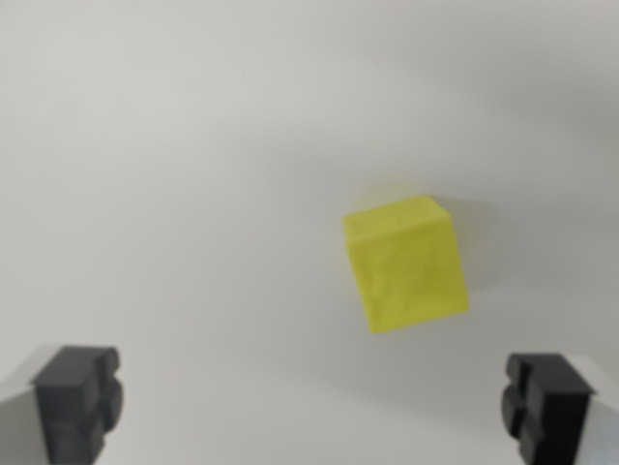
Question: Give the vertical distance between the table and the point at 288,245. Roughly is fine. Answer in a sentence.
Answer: The point at 288,245 is 0 mm above the table.

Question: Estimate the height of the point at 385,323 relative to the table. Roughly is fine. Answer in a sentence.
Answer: Measured up from the table, the point at 385,323 is at 46 mm.

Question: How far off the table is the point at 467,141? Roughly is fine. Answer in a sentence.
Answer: Relative to the table, the height of the point at 467,141 is 0 mm.

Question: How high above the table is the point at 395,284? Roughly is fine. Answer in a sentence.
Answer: The point at 395,284 is 48 mm above the table.

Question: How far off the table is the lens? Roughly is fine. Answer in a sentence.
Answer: The camera is 289 mm above the table.

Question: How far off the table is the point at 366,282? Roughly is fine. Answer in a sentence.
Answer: Measured up from the table, the point at 366,282 is at 48 mm.

